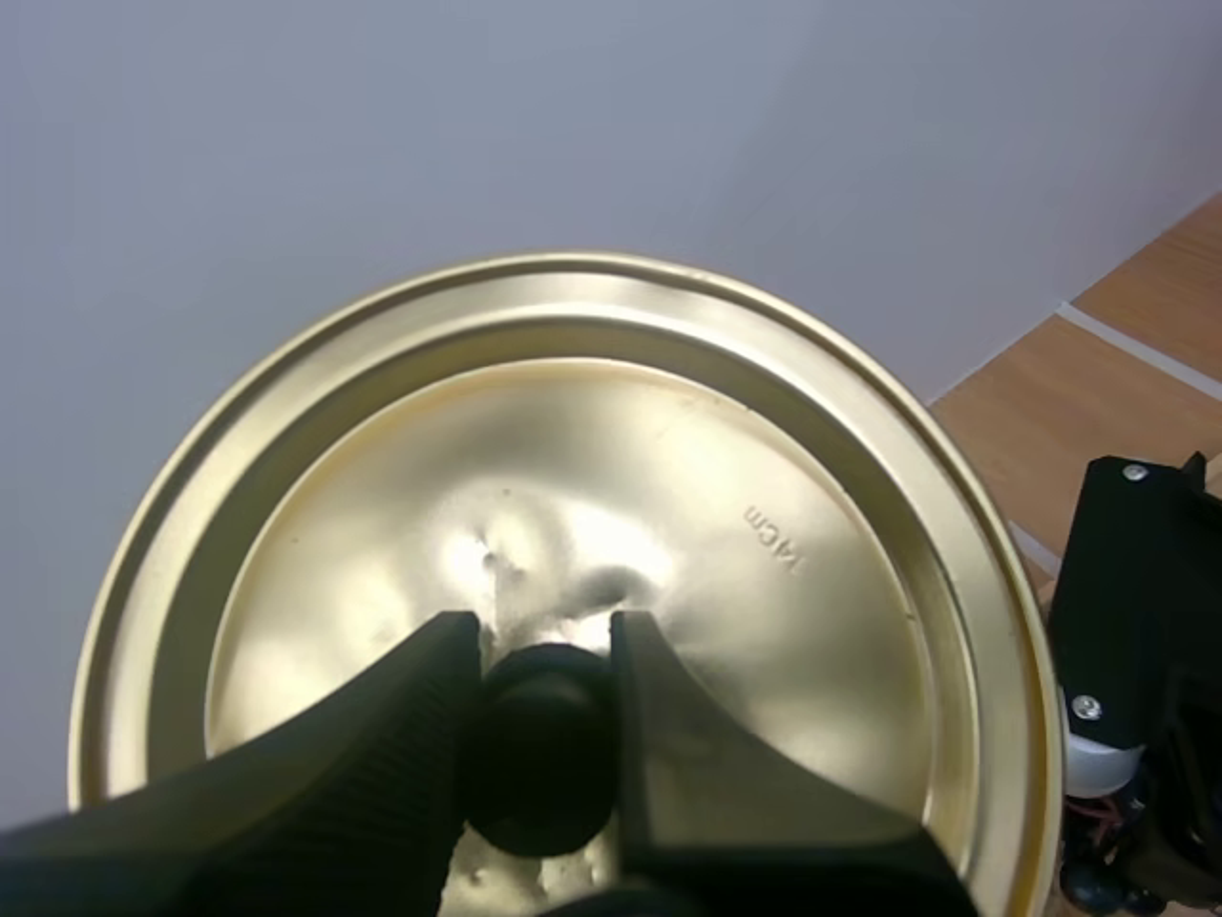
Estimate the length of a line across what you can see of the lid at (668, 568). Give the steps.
Physical span ≈ 16.0 cm
Edges: (142, 505), (1035, 612)
Apparent span = √((1035 - 142)² + (612 - 505)²) = 899 px
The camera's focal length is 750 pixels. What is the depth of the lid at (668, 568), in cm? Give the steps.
Depth = focal length · physical span / apparent span = 750 · 16.0 / 899 = 13.3 cm
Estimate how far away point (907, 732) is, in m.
0.133
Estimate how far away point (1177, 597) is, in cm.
20.4
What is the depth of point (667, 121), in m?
0.294
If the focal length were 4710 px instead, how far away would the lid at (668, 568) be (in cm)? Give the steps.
Depth = focal length · physical span / apparent span = 4710 · 16.0 / 899 = 83.8 cm
